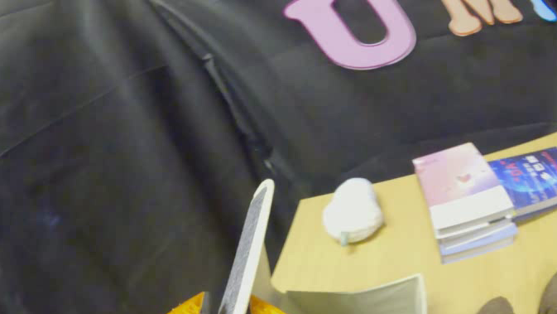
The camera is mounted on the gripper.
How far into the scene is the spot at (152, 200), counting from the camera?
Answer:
Around 51.7cm.
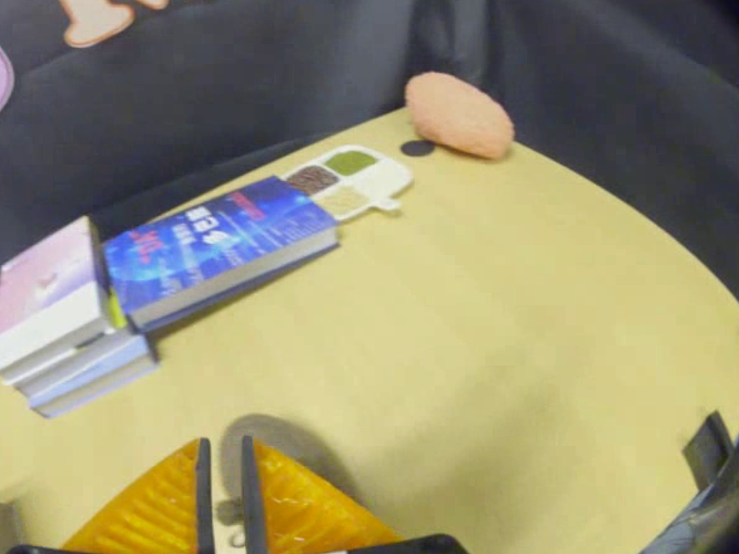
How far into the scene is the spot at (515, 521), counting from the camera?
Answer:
Around 27.4cm.
